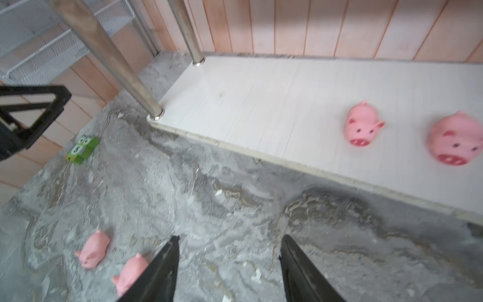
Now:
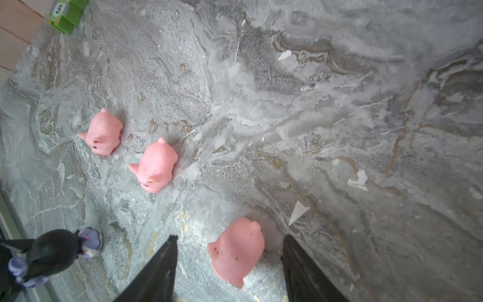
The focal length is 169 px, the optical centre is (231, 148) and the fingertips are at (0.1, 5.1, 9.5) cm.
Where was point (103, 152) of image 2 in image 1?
[90, 265]
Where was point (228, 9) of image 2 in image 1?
[189, 161]
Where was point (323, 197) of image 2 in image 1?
[239, 291]
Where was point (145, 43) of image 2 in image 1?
[135, 177]
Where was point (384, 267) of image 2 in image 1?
out of view
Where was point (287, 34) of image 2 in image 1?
[220, 180]
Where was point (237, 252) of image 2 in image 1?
out of view
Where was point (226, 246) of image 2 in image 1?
out of view
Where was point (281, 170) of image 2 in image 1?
[215, 272]
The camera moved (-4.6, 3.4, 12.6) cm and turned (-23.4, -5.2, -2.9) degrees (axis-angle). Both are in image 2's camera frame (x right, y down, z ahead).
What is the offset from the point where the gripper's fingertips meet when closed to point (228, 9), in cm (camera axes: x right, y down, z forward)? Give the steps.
Same point in image 1: (189, 161)
Lens distortion: small, but non-square pixels can throw off triangulation
Depth ≈ 19.6 cm
Right of the camera ≈ -0.3 cm
Down from the camera ≈ -15.0 cm
From the fingertips = (right, down, depth) - fingertips = (-0.3, -15.0, 19.6) - (0.1, 5.1, 9.5) = (-0.4, -20.1, 10.1) cm
Between the fingers? no
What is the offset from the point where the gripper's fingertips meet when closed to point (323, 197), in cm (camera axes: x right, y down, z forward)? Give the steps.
Same point in image 1: (239, 291)
Lens distortion: small
Without the rotation = (239, 291) rotated by (23.4, 5.2, 2.9) degrees = (247, 200)
Disparity in x = 247 - 323 = -76 px
Pixels from centre = 247 - 231 = 16 px
Depth = (focal length * move right - pixels from centre * move ahead) / disparity = (169 * (-4.6) - 16 * 12.6) / (-76) = (-777.4 - 201.6) / (-76) = -979 / (-76) = 12.9 cm
Right of the camera ≈ 7.1 cm
Down from the camera ≈ 3.5 cm
From the fingertips = (right, down, depth) - fingertips = (7.1, 3.5, 12.9) - (0.1, 5.1, 9.5) = (7.0, -1.6, 3.4) cm
Between the fingers? no
